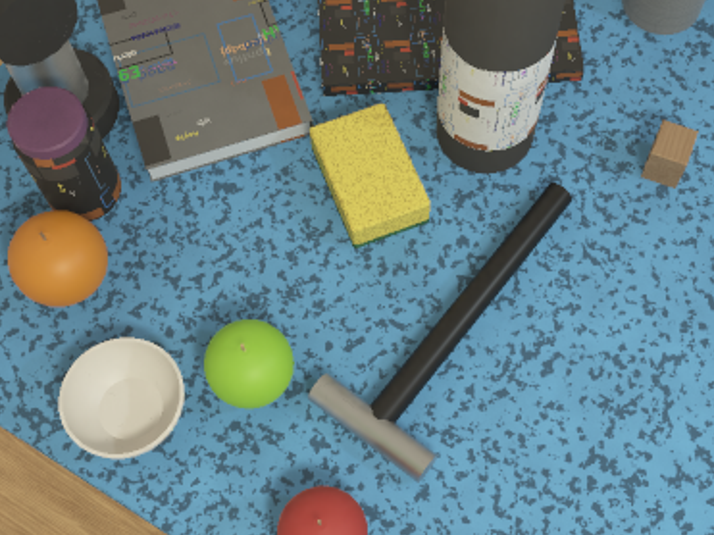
Query: When you look at this picture and think about how far things are from the camera, which would you say is nearer, the bowl seen at (x=122, y=397) or the bottle seen at (x=501, y=22)?
Result: the bottle
Query: When you look at this picture and think about how far things are from the camera, which would you say is nearer, the hammer seen at (x=435, y=347) or pixel (x=112, y=52)?
Result: the hammer seen at (x=435, y=347)
Query: How far back from the lens is the block seen at (x=670, y=154)? In cm, please.
Result: 90.5 cm
Query: Give me the range from the camera to pixel (x=422, y=195). In cm, please.
Result: 90.5 cm
Query: So how far is the block seen at (x=670, y=154) from the bowl seen at (x=122, y=397)? In cm, please.
Result: 50.0 cm
